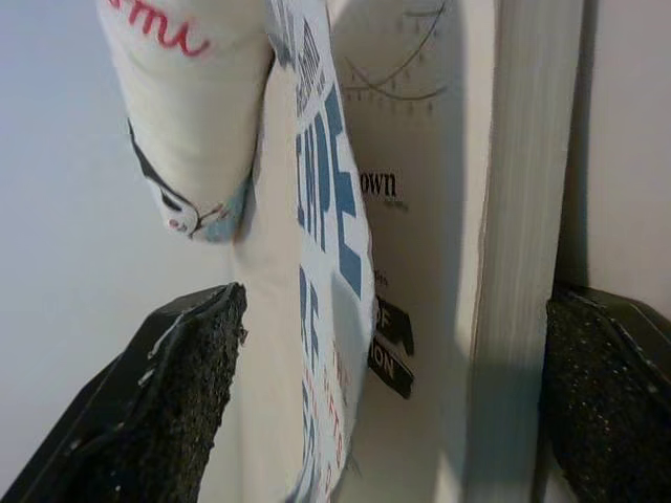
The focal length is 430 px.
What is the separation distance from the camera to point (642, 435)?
0.202ft

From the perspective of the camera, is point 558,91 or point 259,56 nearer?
point 558,91

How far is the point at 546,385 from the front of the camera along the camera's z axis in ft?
0.28

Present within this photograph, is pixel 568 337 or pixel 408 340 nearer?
pixel 568 337

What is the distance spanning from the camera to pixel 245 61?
0.28 meters

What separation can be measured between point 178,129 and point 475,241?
303 mm

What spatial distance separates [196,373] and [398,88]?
0.262 ft

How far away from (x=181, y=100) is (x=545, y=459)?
303 mm

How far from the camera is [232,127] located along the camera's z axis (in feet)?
1.09

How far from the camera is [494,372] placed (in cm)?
8.3

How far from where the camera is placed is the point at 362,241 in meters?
0.07

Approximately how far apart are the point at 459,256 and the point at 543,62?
37mm

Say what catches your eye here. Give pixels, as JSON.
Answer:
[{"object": "book", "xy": [419, 210]}]

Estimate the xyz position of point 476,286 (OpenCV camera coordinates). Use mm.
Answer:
(25, 6, 79)

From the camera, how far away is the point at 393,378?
0.364ft

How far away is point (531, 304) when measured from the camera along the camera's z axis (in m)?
0.08

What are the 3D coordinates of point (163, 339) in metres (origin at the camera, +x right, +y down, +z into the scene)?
(-0.029, 0.014, 0.071)

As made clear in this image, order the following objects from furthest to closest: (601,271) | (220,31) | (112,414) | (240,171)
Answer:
(240,171)
(220,31)
(601,271)
(112,414)
